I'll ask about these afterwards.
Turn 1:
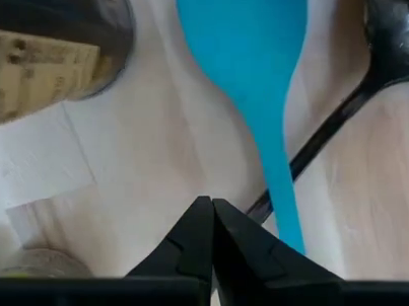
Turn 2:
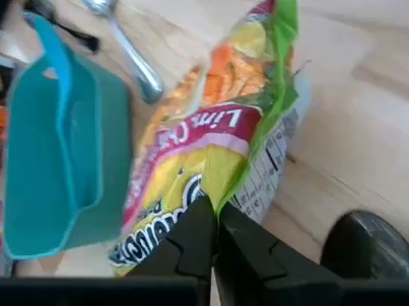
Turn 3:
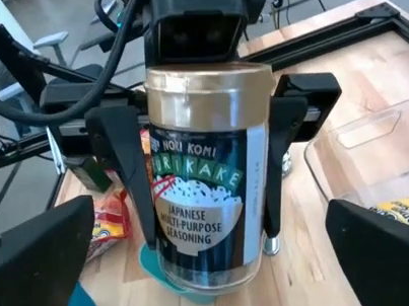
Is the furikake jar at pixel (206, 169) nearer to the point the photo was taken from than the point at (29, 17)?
yes
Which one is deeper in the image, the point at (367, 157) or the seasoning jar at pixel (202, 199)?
the point at (367, 157)
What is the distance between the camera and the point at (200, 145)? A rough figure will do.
around 14 centimetres
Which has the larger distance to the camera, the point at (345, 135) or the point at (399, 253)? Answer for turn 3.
the point at (345, 135)
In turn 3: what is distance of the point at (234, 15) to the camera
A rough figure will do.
around 17 centimetres
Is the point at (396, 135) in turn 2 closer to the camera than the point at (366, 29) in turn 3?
yes
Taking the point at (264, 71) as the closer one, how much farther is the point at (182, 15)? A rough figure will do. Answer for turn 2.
around 12 centimetres
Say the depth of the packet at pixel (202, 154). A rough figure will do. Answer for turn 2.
around 12 centimetres
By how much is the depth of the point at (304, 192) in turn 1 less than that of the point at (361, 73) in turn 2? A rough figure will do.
4 centimetres
